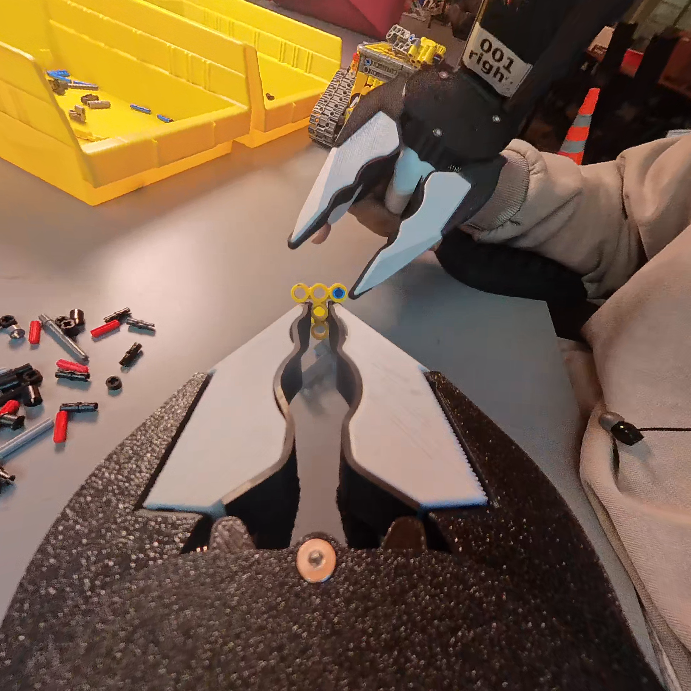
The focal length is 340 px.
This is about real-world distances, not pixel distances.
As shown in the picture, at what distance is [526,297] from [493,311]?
0.176 feet

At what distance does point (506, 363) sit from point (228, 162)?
36.1 centimetres

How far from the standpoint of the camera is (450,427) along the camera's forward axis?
0.082 metres

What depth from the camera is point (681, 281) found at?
0.740 feet

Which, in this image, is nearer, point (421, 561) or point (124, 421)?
point (421, 561)

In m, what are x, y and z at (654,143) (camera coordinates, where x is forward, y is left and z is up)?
(0.319, -0.272, 0.179)

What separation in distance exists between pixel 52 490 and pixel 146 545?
0.456 ft

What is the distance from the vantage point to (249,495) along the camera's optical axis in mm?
65

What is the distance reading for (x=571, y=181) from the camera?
12.19 inches

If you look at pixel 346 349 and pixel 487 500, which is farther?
pixel 346 349

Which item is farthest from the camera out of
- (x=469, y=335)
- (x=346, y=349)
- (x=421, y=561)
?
(x=469, y=335)

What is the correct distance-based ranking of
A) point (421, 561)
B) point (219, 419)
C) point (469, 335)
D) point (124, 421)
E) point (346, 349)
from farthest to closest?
point (469, 335)
point (124, 421)
point (346, 349)
point (219, 419)
point (421, 561)

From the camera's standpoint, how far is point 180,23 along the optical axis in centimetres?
34.1

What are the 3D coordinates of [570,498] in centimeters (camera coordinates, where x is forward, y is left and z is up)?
(21.8, -13.6, -9.4)

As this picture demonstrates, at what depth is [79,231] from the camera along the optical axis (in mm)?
254

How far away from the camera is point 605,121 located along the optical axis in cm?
269.5

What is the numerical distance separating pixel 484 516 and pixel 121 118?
1.697 feet

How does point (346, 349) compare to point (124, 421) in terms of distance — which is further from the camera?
point (124, 421)

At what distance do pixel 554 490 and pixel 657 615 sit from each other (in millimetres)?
189

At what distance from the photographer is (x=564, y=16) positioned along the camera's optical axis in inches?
6.32

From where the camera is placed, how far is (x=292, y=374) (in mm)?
100

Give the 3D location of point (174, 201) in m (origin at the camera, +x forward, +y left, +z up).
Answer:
(0.311, 0.161, 0.134)

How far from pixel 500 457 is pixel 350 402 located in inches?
1.82
